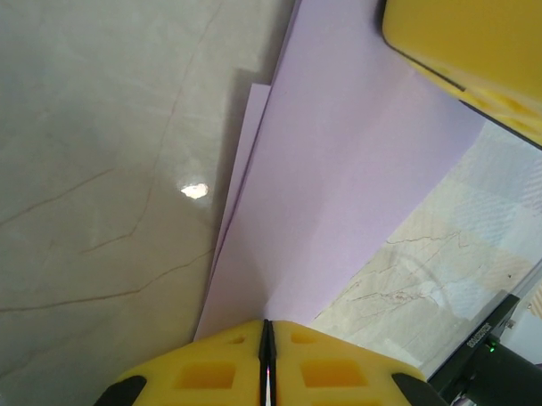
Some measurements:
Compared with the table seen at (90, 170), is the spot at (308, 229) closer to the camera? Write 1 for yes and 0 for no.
0
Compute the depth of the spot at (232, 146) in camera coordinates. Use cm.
about 6.3 cm
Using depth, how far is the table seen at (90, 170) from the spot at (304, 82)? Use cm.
about 4.2 cm
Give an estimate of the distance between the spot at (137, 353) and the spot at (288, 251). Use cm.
about 4.1 cm
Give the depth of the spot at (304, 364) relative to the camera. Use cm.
about 6.8 cm
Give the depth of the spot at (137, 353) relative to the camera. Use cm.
about 6.9 cm
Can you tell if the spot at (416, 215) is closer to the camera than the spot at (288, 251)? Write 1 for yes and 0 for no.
0
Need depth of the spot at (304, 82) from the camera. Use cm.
about 6.8 cm
